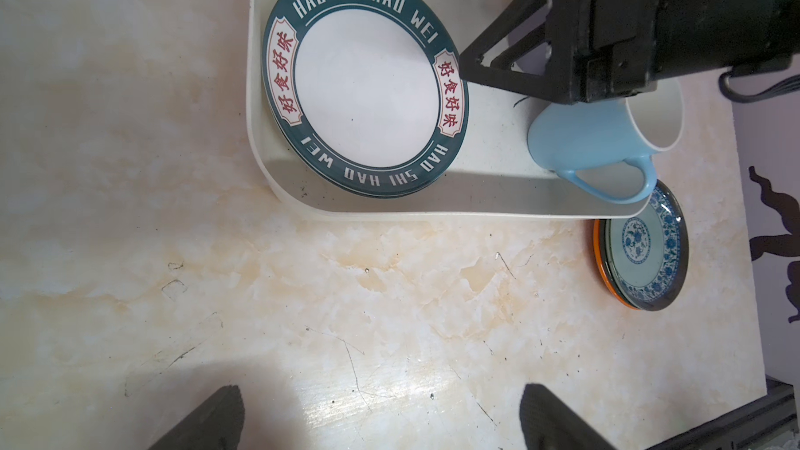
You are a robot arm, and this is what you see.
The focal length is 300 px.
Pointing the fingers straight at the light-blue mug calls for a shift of 192 millimetres right and 44 millimetres up.
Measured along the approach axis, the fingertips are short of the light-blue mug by 219 millimetres.
